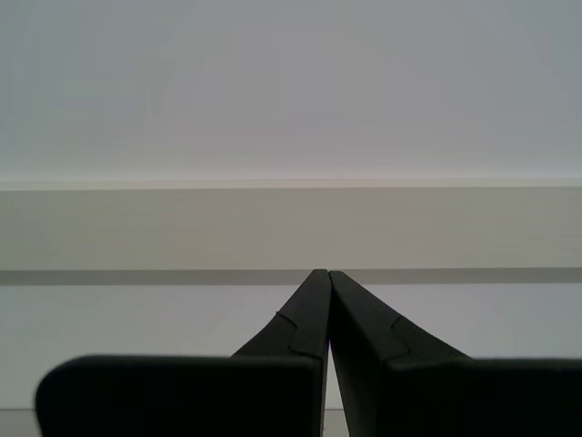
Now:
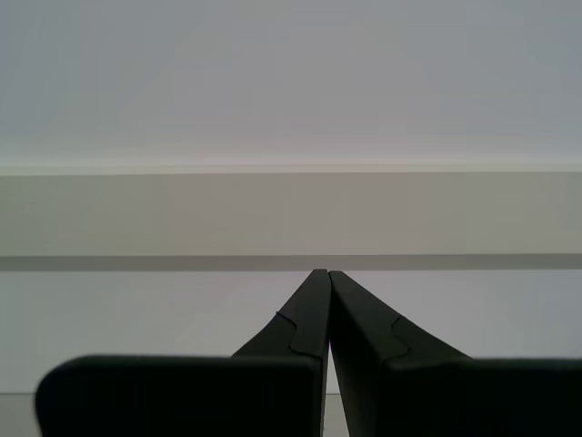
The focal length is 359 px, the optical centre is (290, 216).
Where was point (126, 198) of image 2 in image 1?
[124, 212]
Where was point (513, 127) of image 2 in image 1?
[516, 140]
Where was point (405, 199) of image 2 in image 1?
[406, 213]
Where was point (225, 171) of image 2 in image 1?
[224, 186]
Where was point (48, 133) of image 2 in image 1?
[44, 147]
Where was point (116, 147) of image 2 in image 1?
[114, 161]
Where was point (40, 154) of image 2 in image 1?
[36, 168]
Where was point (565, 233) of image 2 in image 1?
[568, 246]
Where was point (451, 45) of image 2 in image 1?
[453, 59]
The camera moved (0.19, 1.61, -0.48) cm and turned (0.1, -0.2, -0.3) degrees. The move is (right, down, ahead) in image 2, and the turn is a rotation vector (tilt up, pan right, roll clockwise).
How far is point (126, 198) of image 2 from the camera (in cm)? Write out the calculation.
In image 1: (124, 212)
Lens distortion: small
With the camera's turn undone = (124, 212) rotated by (-0.1, 0.2, 0.3) degrees = (126, 212)
Disparity in y = 212 - 198 = 14 px
Pixels from centre = 212 - 216 = -4 px
Depth = (focal length * move down - pixels from centre * move ahead) / disparity = (359 * 1.61 - (-4) * (-0.48)) / 14 = (577.99 - 1.92) / 14 = 576.07 / 14 = 41.1 cm
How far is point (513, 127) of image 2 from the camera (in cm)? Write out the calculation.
In image 1: (516, 140)
Lens distortion: small
With the camera's turn undone = (516, 140) rotated by (-0.1, 0.2, 0.3) degrees = (518, 142)
Disparity in y = 142 - 127 = 15 px
Pixels from centre = 142 - 216 = -74 px
Depth = (focal length * move down - pixels from centre * move ahead) / disparity = (359 * 1.61 - (-74) * (-0.48)) / 15 = (577.99 - 35.52) / 15 = 542.47 / 15 = 36.2 cm
